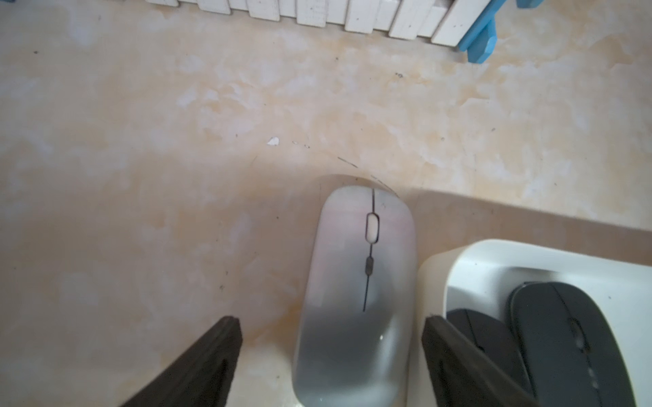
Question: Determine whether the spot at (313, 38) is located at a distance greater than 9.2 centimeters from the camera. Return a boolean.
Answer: True

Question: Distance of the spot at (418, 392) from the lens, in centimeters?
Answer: 11.4

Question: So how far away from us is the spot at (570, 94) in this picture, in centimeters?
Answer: 18.3

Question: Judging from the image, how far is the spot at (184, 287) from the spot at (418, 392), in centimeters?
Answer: 13.0

